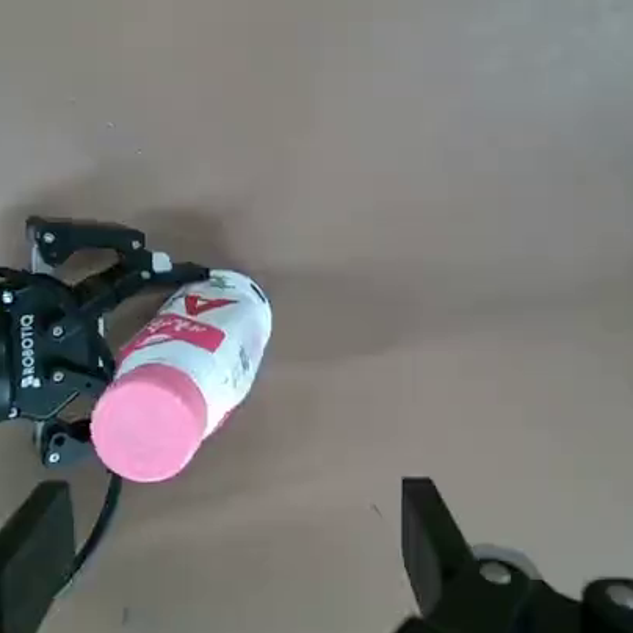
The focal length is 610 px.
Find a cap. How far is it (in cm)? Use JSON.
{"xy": [144, 430], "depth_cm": 20.5}
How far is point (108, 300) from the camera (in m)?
0.324
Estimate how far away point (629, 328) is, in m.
0.391
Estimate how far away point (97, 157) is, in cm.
39.9
